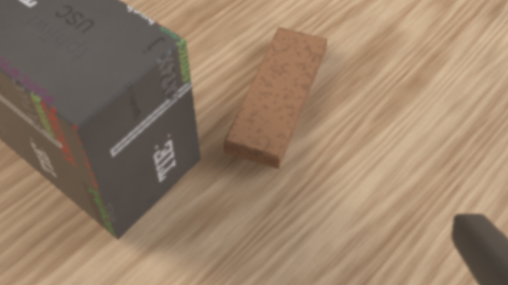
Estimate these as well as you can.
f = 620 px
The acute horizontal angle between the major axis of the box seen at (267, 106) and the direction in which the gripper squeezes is 68 deg.
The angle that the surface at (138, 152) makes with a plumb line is 0 deg.
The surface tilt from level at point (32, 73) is 0 deg.
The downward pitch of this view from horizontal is 55 deg.
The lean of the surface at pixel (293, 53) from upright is 90 deg.
